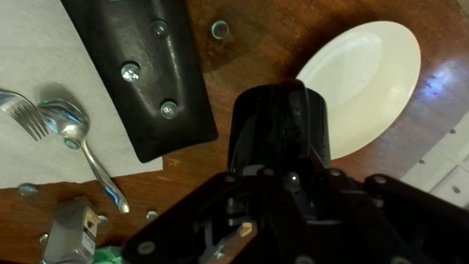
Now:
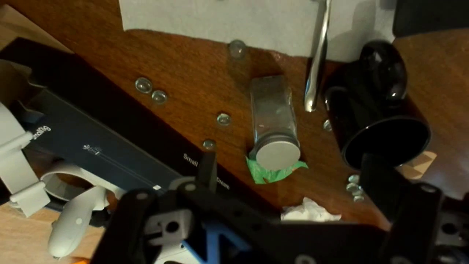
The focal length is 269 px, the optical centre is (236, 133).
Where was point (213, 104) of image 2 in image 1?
[31, 230]
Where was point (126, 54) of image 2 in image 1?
out of view
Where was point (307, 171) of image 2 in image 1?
hidden
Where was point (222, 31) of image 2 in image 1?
[5, 181]
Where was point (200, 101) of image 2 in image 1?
[16, 232]
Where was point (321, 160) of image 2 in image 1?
hidden
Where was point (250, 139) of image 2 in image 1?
hidden
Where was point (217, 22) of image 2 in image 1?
out of view
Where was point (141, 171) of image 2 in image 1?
out of view
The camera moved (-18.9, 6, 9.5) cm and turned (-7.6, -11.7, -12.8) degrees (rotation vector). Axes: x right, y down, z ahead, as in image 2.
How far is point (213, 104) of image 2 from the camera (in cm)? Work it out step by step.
Match in image 1: (31, 230)
Lens distortion: small
Corrected for the turn = (31, 230) rotated by (7.6, 11.7, 12.8) degrees = (101, 148)
Shift in x = 101 - 213 = -112 px
Pixels from centre = 101 - 236 = -135 px
Depth = (focal length * move right - pixels from centre * move ahead) / shift = (269 * (-18.9) - (-135) * 9.5) / (-112) = (-5084.1 - (-1282.5)) / (-112) = -3801.6 / (-112) = 33.9 cm
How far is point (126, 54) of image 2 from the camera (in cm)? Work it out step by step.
Match in image 1: out of view, so can't triangulate
Depth by eye ~ 29.0 cm
